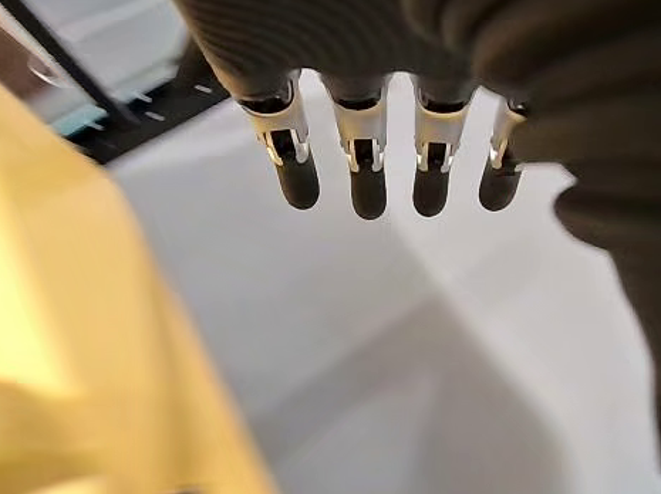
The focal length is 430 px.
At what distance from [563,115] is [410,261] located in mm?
618

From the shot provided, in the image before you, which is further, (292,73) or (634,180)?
(292,73)

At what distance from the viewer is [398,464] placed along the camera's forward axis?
0.550m

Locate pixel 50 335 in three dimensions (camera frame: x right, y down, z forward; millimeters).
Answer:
(-127, 42, 214)

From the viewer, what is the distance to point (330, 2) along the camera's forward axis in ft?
0.212

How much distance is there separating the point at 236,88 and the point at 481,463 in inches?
23.22

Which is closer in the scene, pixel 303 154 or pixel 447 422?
pixel 303 154

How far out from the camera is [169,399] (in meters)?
0.286

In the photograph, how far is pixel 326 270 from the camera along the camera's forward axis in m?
0.689

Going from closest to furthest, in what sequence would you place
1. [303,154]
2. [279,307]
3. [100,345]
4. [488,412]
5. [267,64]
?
1. [267,64]
2. [303,154]
3. [100,345]
4. [488,412]
5. [279,307]

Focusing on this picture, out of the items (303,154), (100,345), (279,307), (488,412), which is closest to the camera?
(303,154)

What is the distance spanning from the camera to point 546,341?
58.0cm

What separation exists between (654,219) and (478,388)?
578 millimetres

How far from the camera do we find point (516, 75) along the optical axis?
60 millimetres

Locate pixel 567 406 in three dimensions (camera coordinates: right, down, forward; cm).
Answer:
(33.2, 22.4, 53.9)

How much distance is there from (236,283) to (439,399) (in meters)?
0.368

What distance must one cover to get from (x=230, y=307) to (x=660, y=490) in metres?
0.664

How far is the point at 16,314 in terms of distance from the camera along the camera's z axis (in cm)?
20.2

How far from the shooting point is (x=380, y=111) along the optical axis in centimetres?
11.4

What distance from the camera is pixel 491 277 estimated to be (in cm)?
63.4

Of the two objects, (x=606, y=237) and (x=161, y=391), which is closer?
(x=606, y=237)

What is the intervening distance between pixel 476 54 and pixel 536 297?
2.067ft

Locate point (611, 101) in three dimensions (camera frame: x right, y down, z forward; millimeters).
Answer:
(37, -19, 53)
